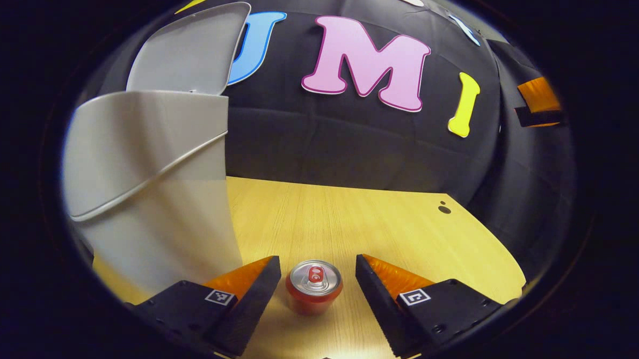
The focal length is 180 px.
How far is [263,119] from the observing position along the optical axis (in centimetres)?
43.5

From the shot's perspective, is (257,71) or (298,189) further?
(298,189)

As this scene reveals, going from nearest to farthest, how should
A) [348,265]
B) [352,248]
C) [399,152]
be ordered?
[348,265] → [352,248] → [399,152]

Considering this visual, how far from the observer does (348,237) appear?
0.386m

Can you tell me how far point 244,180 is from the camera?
22.22 inches

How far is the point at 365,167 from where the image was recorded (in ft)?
1.818

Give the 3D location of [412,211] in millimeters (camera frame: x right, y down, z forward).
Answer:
(311, 120, 509)

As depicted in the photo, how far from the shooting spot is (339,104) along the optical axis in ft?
1.390

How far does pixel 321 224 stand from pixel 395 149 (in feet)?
1.162

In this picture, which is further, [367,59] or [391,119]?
[391,119]

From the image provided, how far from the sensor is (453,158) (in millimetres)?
526

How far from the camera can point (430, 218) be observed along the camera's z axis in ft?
1.544

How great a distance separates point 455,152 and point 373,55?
1.640 ft

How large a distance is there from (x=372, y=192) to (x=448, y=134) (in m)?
0.388

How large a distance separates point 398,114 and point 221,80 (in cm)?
46.6

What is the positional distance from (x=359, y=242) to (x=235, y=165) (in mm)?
461

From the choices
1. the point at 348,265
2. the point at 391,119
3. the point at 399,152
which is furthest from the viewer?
the point at 399,152

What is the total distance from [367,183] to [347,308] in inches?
18.42

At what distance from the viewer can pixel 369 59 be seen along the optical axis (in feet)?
1.113

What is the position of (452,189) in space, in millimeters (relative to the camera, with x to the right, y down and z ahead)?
(617, 53, 624)

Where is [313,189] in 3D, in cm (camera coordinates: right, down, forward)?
(-1.9, 3.7, 57.2)

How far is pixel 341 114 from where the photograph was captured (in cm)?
44.3
